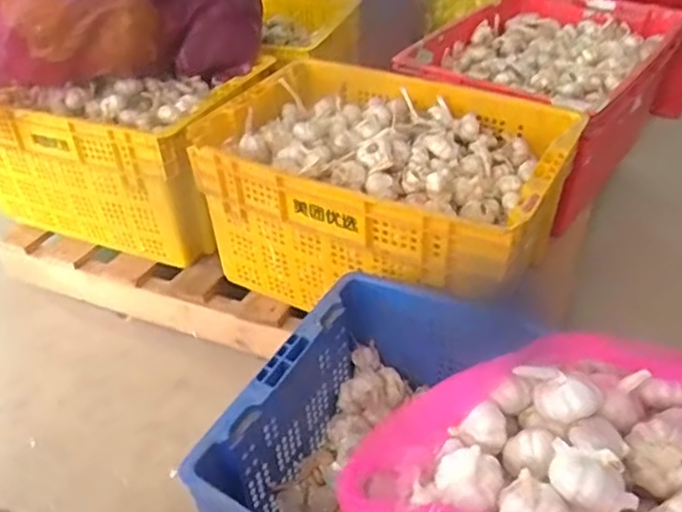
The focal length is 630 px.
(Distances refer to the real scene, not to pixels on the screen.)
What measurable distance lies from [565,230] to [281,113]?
0.626 meters

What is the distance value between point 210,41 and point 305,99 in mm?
212

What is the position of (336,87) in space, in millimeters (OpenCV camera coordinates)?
(-8, -323, 1206)

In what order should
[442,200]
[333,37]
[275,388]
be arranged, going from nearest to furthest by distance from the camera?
[275,388] < [442,200] < [333,37]

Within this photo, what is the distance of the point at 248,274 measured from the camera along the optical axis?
1.138 metres

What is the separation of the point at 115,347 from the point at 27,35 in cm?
60.7

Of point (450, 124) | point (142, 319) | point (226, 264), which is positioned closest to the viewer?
point (450, 124)

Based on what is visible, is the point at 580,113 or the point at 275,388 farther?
the point at 580,113

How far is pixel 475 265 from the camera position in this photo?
0.829m

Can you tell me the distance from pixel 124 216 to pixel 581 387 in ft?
3.060

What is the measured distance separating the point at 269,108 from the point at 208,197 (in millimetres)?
203

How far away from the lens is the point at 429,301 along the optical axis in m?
0.878

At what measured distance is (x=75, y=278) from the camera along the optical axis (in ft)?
4.215

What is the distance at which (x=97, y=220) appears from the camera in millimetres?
1235

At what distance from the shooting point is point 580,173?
1142 mm

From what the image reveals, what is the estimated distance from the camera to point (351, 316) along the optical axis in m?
0.956

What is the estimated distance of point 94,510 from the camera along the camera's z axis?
3.165 ft

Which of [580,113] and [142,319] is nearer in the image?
[580,113]

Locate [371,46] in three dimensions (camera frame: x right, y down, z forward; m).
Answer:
(0.084, -0.584, 1.745)

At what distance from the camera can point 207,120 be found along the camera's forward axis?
1.028m

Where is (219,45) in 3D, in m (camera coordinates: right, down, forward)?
(-0.226, -0.391, 1.165)

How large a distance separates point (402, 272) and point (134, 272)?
0.596 m

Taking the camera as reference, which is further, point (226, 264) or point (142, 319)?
point (142, 319)
